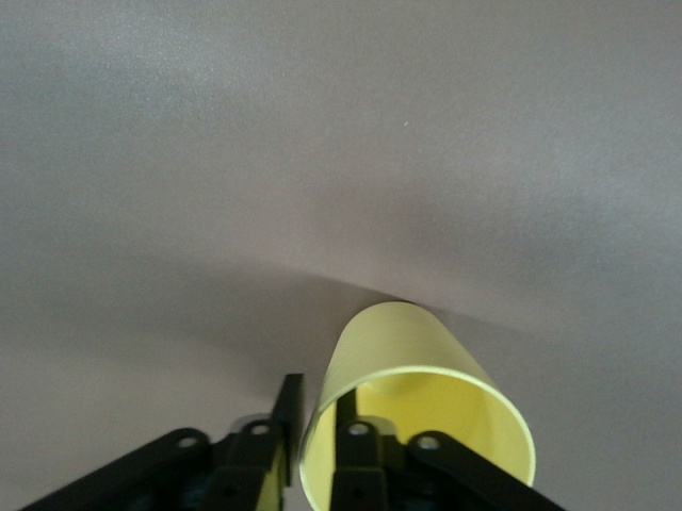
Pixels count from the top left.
I want to know how far the spot at (64, 316) is from the camera. Answer in inches. No need to be exact. Format: JSON
Answer:
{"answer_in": 8}
What distance is there between the spot at (492, 60) and the spot at (140, 141), in inches? No need to be exact. Format: JSON
Answer:
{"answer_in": 6}
Let me check the distance from the spot at (306, 60) to the spot at (60, 407). Answer in inches. No need to be exact. Format: JSON
Answer:
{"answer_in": 9}
Tell me the distance from the viewpoint to the spot at (492, 60). Answer in inches. No need to be exact. Format: JSON
Answer:
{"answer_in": 7}
So how far away from us is the spot at (60, 407) in this picture, in inches? No need to be exact. Format: JSON
Answer:
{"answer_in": 9}
